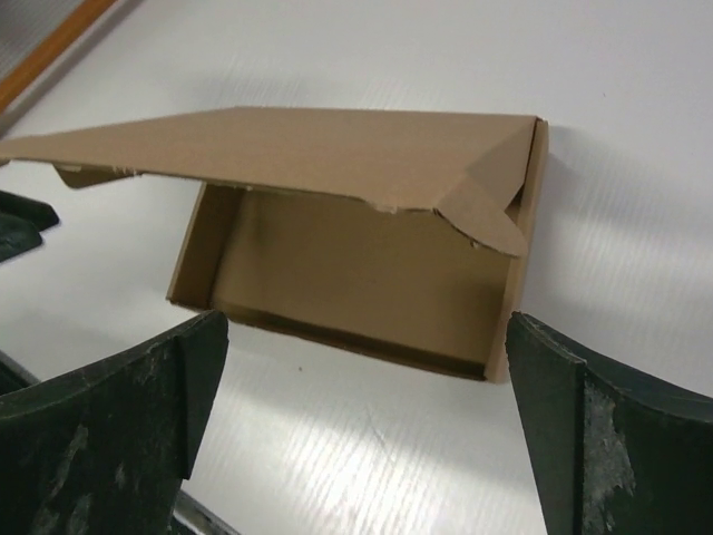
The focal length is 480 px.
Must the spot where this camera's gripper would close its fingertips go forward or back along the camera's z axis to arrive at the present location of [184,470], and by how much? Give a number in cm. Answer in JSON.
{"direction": "back", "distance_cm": 2.3}

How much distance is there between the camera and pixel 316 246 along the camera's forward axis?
0.988ft

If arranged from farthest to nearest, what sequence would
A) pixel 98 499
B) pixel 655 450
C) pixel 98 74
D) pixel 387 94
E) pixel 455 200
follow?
pixel 98 74, pixel 387 94, pixel 455 200, pixel 98 499, pixel 655 450

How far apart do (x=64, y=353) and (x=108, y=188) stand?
130 mm

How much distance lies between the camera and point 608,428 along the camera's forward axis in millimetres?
81

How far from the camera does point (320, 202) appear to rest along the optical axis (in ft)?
1.014

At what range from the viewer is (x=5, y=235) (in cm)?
21.5

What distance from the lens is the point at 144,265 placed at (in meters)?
0.356

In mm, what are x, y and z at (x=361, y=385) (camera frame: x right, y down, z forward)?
(3, 65, 268)

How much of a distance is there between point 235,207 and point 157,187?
3.16 inches

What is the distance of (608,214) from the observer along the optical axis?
0.238 meters

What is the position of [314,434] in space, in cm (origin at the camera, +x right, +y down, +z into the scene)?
(-2.3, 9.3, 27.1)

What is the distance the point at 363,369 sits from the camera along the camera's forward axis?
26.9 cm

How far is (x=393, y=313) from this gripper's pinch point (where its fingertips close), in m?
0.122

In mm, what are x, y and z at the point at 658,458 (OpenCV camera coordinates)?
(43, 27, 66)

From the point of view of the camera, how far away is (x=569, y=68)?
0.266 meters

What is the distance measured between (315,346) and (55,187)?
0.953ft

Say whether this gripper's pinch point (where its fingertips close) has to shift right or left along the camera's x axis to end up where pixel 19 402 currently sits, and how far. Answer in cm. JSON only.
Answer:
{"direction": "left", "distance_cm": 6.1}

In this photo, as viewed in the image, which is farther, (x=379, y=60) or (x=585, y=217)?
(x=379, y=60)

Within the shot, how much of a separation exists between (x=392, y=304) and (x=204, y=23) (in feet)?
0.963

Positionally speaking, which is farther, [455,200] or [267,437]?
[267,437]

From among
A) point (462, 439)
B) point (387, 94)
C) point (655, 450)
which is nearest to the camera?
point (655, 450)

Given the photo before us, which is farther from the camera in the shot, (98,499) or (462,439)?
(462,439)

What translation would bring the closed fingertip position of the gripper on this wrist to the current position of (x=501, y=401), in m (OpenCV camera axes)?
(0.069, 0.049, 0.087)

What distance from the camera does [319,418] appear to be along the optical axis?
0.894ft

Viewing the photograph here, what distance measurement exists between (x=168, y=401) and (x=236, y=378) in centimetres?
18.9
